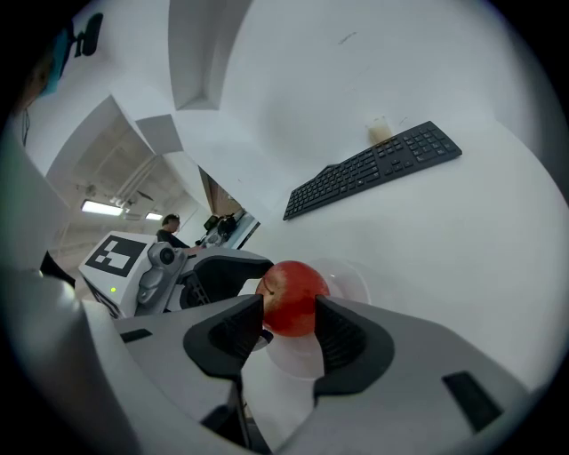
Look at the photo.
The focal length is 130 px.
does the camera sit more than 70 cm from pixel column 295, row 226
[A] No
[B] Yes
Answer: A
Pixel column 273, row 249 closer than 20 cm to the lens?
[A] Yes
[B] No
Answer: B
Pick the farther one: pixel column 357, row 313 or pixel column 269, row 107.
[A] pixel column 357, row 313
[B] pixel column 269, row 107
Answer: B
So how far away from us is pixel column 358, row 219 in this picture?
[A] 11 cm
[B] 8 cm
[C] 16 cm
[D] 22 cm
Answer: D
